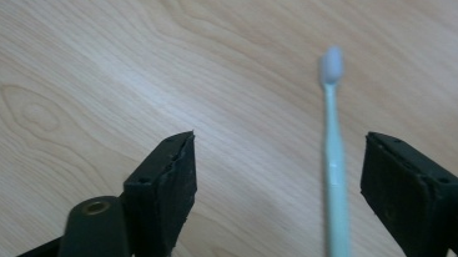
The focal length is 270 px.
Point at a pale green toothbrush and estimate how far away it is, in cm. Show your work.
Position in the image: (335, 170)
Endpoints: (325, 164), (345, 163)
Apparent size = sqrt((345 - 325)^2 + (164 - 163)^2) = 20 px
True size ≈ 1.4 cm
Distance from the camera = focal length * true size / apparent size = 270 * 1.4 / 20 = 18.9 cm
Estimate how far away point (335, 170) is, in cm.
18.1
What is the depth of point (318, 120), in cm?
19.6
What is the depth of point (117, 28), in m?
0.195
